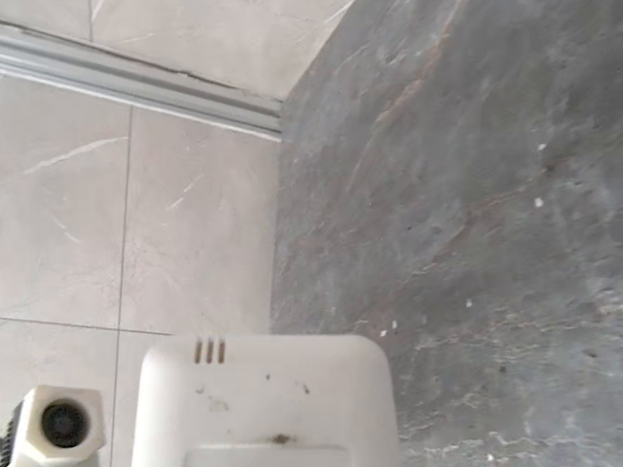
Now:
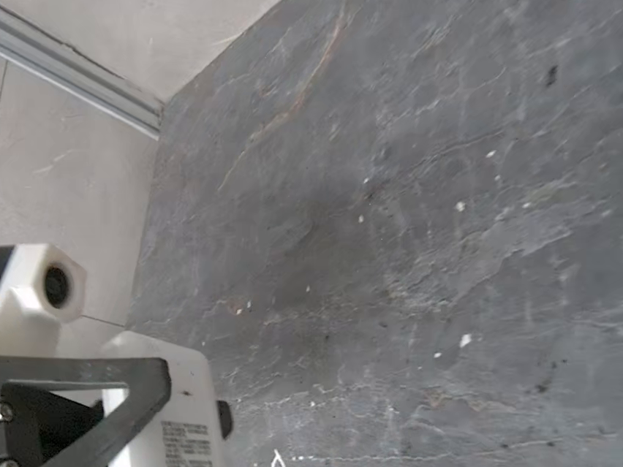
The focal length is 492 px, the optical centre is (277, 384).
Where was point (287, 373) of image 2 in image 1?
[452, 414]
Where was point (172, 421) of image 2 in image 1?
moved
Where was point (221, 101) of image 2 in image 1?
[341, 86]
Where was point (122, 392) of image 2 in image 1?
moved
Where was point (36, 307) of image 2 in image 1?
moved
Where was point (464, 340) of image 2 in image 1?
out of view
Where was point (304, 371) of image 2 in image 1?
[474, 413]
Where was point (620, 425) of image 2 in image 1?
out of view
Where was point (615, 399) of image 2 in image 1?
out of view
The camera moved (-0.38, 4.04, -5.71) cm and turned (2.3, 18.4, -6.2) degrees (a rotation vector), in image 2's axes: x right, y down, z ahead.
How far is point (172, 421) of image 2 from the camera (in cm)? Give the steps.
In image 1: it moved, so can't triangulate
Depth by eye ≈ 19.2 cm
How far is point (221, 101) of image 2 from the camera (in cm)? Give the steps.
In image 1: (341, 86)
Lens distortion: small, but non-square pixels can throw off triangulation
Depth by eye ≈ 51.1 cm
